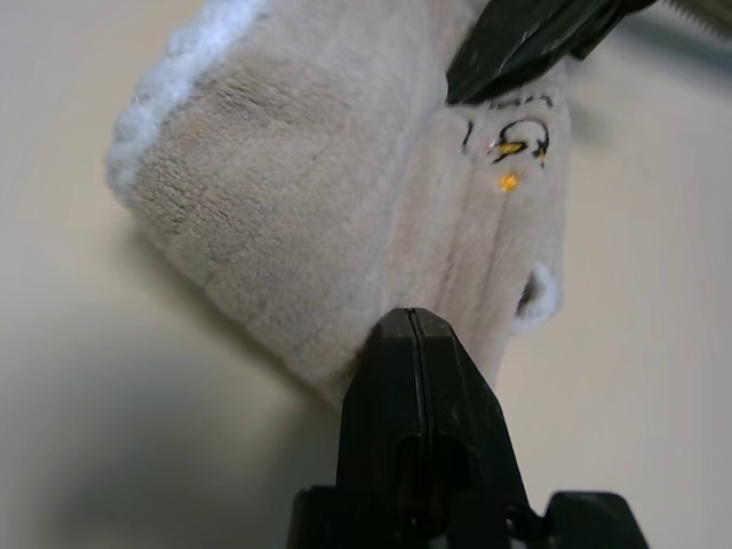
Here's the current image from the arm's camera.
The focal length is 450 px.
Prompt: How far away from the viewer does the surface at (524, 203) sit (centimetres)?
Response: 13.0 centimetres

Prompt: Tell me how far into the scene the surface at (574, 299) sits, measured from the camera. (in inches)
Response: 6.0 inches

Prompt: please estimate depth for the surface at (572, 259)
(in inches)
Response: 6.3 inches

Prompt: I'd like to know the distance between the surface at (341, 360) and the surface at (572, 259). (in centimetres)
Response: 10.2 centimetres

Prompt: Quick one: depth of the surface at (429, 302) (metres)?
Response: 0.117 metres

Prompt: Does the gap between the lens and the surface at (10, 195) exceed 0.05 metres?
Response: yes

